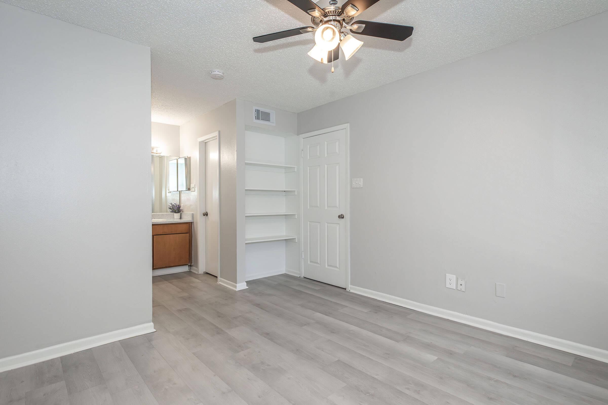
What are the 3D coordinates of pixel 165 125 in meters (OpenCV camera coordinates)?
(-2.40, -1.34, 5.50)

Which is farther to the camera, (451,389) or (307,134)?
(307,134)

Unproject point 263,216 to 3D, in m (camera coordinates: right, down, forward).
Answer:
(-0.63, 0.22, 4.91)

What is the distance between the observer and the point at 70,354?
8.02ft

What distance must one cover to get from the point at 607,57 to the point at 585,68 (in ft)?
0.42

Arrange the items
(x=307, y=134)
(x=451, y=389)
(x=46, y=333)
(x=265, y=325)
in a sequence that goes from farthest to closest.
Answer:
1. (x=307, y=134)
2. (x=265, y=325)
3. (x=46, y=333)
4. (x=451, y=389)

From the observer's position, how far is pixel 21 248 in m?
2.30

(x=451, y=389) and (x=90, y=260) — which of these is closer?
(x=451, y=389)

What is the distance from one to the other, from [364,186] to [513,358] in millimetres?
2221

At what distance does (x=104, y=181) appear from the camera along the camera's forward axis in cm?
263

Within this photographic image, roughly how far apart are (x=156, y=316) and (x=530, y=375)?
3.23m

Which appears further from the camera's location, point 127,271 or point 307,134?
point 307,134

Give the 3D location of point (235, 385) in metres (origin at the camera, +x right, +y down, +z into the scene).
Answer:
(-0.44, 1.17, 2.04)

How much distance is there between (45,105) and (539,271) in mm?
4090

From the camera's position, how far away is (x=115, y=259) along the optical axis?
268cm

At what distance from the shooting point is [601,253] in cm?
234

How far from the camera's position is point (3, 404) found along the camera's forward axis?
6.01 ft

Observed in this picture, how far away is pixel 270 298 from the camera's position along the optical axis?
3799 millimetres

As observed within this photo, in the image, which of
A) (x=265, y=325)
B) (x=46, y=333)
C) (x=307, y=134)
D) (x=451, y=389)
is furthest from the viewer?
(x=307, y=134)

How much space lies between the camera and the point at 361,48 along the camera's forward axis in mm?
2852

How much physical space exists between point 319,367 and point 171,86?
337 centimetres

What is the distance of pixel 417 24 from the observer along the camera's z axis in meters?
2.44

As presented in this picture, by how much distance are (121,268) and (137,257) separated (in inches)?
5.9
